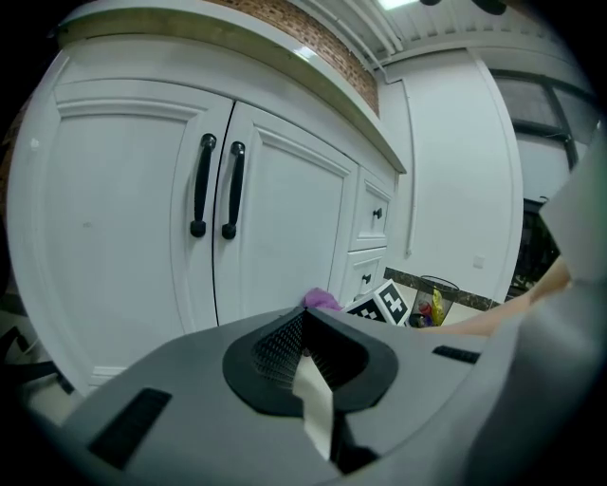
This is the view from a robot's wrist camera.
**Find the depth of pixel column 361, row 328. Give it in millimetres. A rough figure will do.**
approx. 72 mm

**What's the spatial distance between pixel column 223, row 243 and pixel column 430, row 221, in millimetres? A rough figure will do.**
approx. 1507 mm

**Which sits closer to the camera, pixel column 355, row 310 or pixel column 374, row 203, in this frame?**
pixel column 355, row 310

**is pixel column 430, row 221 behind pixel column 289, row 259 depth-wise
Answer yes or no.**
yes

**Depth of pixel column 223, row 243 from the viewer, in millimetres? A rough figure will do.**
approx. 170 mm

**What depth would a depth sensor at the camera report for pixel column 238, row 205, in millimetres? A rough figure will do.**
approx. 155 mm

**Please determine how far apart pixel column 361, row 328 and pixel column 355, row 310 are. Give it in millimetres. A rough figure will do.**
approx. 138 mm

